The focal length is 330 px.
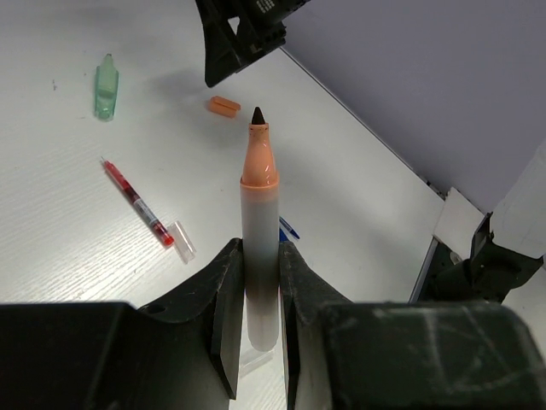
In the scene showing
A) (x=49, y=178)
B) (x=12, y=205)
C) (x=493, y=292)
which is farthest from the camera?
(x=493, y=292)

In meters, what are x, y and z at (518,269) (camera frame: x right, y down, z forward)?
(0.289, 0.071, 0.393)

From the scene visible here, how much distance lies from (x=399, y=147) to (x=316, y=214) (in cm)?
35.7

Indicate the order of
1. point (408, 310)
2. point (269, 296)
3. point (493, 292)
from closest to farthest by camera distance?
point (408, 310), point (269, 296), point (493, 292)

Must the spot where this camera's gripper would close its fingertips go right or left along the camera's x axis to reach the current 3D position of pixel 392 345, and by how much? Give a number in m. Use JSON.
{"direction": "right", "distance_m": 0.017}

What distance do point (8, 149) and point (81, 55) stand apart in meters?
0.178

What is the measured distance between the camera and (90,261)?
11.77 inches

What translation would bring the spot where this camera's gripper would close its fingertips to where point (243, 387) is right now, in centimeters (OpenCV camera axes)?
(-0.3, 3.2, -5.9)

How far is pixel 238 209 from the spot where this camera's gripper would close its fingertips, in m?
0.265

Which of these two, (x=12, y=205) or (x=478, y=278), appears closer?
(x=12, y=205)

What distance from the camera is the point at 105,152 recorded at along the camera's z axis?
36.7 cm

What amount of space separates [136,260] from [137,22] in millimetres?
402

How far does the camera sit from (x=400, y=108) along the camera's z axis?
2.241 ft

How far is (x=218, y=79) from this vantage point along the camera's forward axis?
1.365ft

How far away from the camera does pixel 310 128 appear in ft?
1.911

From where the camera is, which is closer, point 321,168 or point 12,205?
point 12,205

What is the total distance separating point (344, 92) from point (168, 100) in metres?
0.418

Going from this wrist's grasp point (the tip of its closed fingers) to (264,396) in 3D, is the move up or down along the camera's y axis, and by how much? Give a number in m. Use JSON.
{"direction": "down", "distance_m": 0.156}

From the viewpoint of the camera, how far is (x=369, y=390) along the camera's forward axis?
29 millimetres

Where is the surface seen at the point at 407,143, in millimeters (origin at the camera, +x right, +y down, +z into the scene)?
(281, -142, 710)

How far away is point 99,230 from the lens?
318 mm

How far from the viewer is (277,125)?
542 millimetres

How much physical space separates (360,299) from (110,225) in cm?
30.5

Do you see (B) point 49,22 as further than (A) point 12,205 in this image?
Yes

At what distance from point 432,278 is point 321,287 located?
0.482 metres

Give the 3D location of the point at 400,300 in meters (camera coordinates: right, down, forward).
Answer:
(0.172, 0.124, 0.458)

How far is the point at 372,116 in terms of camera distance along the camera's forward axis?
722mm
